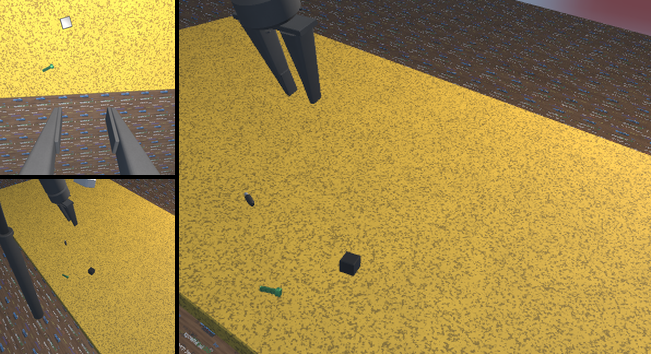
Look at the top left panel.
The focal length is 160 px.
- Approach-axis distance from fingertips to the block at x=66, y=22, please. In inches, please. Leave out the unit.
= 11
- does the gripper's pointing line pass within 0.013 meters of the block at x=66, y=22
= No.
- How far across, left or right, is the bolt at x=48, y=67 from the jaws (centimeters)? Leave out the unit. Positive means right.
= -7
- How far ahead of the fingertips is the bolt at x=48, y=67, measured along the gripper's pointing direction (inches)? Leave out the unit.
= 11
